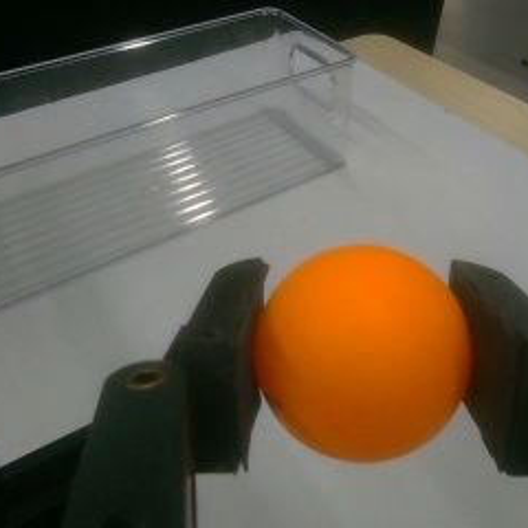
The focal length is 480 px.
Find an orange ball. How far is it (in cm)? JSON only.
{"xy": [361, 346], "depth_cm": 7.2}
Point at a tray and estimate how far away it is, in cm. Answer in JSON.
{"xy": [29, 170], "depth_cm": 20.5}
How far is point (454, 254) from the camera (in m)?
0.267
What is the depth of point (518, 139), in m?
0.379
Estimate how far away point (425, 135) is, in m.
0.348
